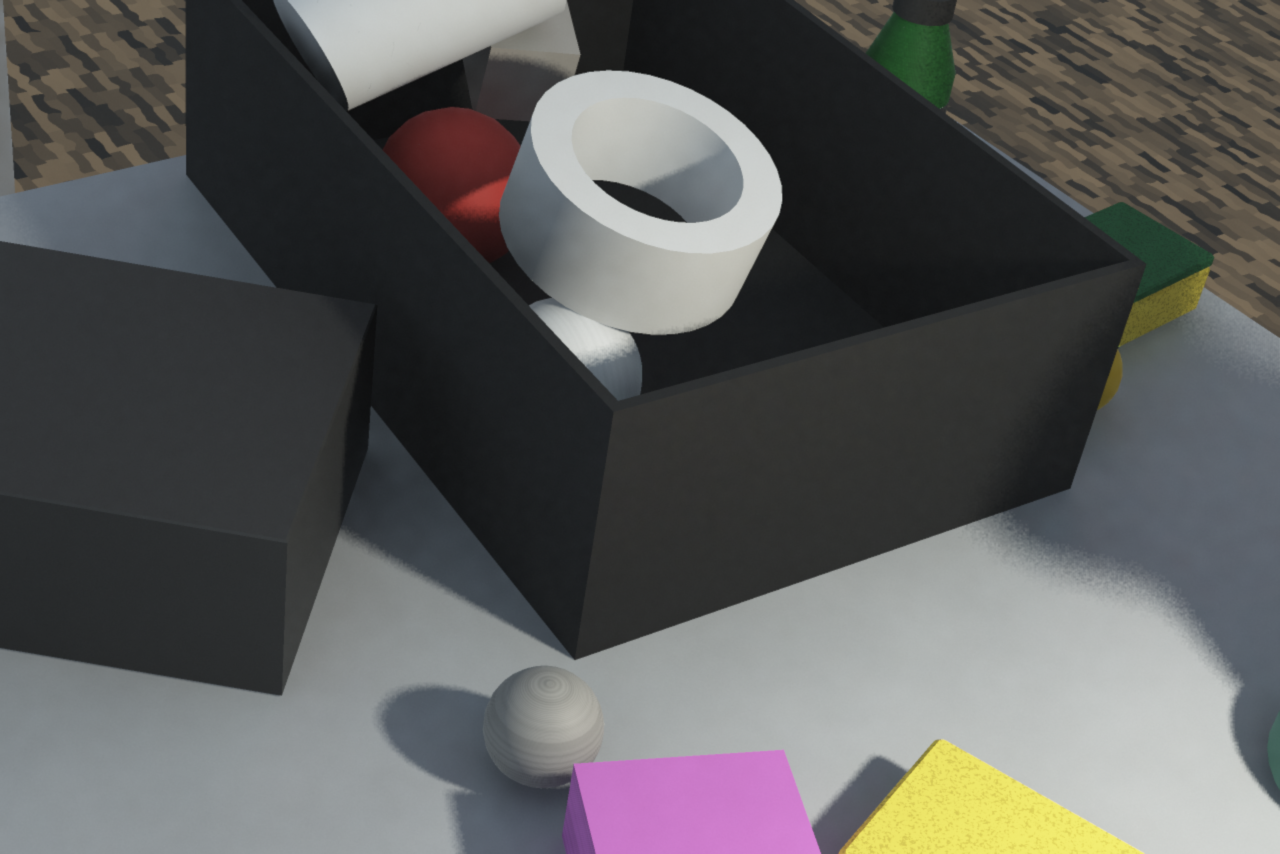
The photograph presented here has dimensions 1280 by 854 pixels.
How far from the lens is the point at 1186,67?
3.126 m

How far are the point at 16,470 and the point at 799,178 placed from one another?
0.449 metres

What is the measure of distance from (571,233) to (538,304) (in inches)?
1.75

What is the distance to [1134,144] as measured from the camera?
9.506 ft

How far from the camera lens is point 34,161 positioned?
8.110 feet

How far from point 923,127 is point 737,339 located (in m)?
0.131

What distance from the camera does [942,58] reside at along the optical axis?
98.1 centimetres

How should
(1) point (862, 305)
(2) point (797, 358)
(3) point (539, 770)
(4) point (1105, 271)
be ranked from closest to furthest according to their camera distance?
(3) point (539, 770) < (2) point (797, 358) < (4) point (1105, 271) < (1) point (862, 305)

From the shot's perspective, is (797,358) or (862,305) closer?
(797,358)

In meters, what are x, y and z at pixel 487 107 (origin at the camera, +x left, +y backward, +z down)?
(0.073, -0.958, -0.152)

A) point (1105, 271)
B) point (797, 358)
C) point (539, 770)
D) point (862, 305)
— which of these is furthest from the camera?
point (862, 305)

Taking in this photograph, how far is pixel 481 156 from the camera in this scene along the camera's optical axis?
36.14 inches

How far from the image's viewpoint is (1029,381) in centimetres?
83.0

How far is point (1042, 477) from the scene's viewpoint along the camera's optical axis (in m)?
0.880

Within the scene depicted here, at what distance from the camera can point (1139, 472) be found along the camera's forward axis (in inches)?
36.05

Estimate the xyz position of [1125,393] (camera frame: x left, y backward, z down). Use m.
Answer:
(-0.233, -0.965, -0.016)

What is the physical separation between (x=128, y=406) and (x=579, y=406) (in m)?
0.166

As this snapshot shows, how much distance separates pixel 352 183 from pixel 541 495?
0.560 ft

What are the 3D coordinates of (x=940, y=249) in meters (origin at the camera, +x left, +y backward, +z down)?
(-0.138, -0.927, -0.082)

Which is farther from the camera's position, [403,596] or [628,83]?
[628,83]

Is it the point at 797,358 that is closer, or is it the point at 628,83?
the point at 797,358

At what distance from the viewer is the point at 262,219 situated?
935 mm

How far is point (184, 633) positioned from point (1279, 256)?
224.3 centimetres
